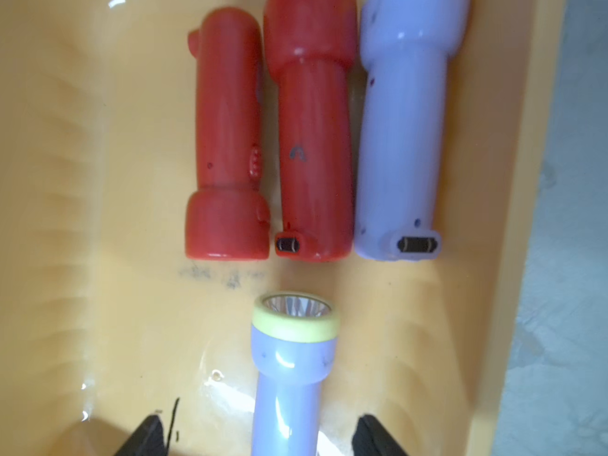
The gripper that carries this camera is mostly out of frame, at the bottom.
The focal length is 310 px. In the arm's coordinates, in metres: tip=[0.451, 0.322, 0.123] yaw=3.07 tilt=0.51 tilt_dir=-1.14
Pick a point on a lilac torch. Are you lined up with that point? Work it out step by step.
Lilac torch: pixel (288, 408)
Going straight down, the gripper lands at: (292, 371)
Offset right in the image ≈ -0.003 m
Offset up in the image ≈ -0.019 m
Image right, in the arm's axes = (cos(yaw), sin(yaw)) = (cos(3.07), sin(3.07)) = (-0.997, 0.072)
Image up, in the arm's axes = (-sin(yaw), cos(yaw)) = (-0.072, -0.997)
Move = offset right · image right + offset up · image up = -0.003 · (-0.997, 0.072) + (-0.019) · (-0.072, -0.997) = (0.004, 0.019) m
Target = tip + move = (0.451, 0.322) + (0.004, 0.019) = (0.455, 0.341) m
Length of the move = √(0.004² + 0.019²) = 0.019 m
Lined up (within 0.02 m)? 0.019 < 0.02, so yes
